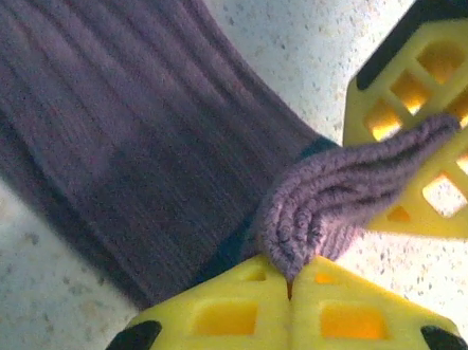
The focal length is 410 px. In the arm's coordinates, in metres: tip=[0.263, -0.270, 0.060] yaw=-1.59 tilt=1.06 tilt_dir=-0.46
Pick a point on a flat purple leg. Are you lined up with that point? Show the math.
Flat purple leg: at (105, 98)
Where the gripper would land if lowered straight down: (196, 291)
Gap right in the picture ≈ -0.039 m
Gap up in the picture ≈ 0.055 m
Picture right, in the arm's axes = (cos(yaw), sin(yaw)) = (cos(-1.59), sin(-1.59)) = (-0.019, -1.000)
Picture up, in the arm's axes = (-sin(yaw), cos(yaw)) = (1.000, -0.019)
Move = gap right × picture right + gap up × picture up = -0.039 × (-0.019, -1.000) + 0.055 × (1.000, -0.019) = (0.056, 0.038) m
New position = tip + move = (0.263, -0.270) + (0.056, 0.038) = (0.319, -0.232) m
Distance to move = √(0.056² + 0.038²) = 0.068 m
Lined up (within 0.02 m)? 0.068 ≥ 0.02, so no
